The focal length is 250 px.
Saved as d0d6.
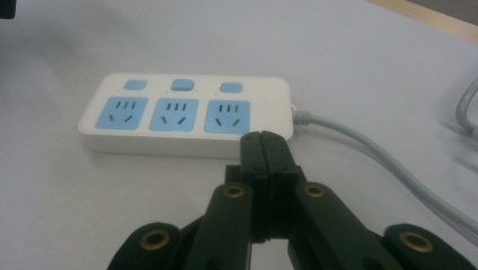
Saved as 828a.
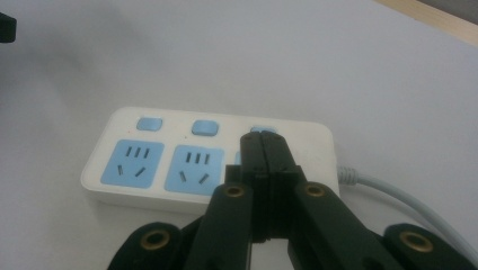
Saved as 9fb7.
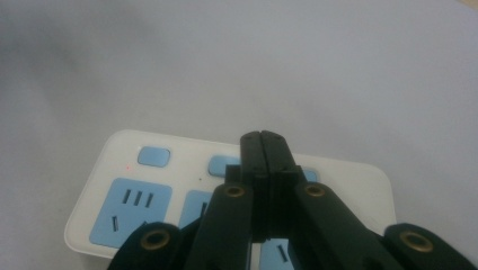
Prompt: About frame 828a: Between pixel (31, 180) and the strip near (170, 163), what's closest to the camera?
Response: the strip near (170, 163)

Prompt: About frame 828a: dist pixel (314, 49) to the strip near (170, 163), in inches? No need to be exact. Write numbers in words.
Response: eight inches

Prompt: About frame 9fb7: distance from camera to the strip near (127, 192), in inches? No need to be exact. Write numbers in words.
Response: five inches

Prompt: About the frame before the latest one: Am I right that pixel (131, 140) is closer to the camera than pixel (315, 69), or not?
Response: yes

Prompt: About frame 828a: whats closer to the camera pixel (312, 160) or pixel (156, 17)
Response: pixel (312, 160)

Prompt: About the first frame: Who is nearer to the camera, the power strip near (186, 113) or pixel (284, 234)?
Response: pixel (284, 234)

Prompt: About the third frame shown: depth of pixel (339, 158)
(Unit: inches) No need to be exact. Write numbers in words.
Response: seven inches

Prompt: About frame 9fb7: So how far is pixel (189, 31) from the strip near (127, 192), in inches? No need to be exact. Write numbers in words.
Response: seven inches

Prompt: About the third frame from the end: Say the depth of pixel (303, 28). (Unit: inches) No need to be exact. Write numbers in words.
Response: thirteen inches

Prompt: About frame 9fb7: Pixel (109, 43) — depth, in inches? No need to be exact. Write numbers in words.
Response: nine inches

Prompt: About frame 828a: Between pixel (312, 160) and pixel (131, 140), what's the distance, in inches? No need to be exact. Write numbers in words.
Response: five inches

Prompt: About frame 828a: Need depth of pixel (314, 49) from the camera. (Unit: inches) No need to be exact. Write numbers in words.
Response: eleven inches

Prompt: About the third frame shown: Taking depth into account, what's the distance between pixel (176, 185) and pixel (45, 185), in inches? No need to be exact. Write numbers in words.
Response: four inches

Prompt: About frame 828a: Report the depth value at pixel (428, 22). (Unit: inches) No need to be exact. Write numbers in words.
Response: thirteen inches

